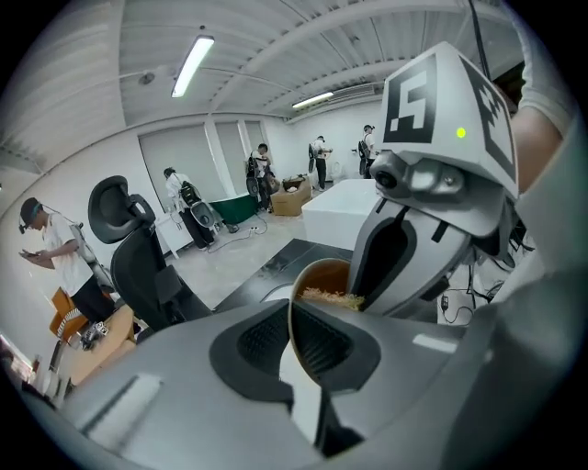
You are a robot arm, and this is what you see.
[request] how much farther is the point at x=184, y=254 compared to the point at x=264, y=274
[reply] 1.9 meters
[request] The point at x=273, y=232 vs the point at x=288, y=183: is the first one nearer the camera? Write 1 for yes and 0 for no.
[reply] 1
[request] how far between the point at x=264, y=274 and the point at x=288, y=183
[reply] 2.7 meters
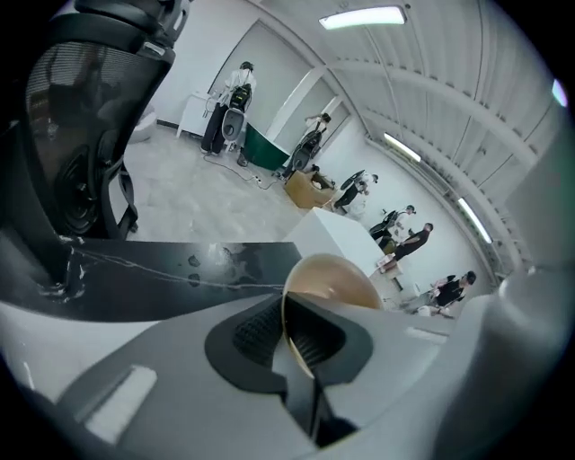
[request] The point at x=276, y=247 vs the point at x=206, y=215: is the first one nearer the camera? Write 1 for yes and 0 for no.
[reply] 1
[request] how far between the point at x=206, y=215 and the point at x=276, y=247
[reply] 1.1 meters
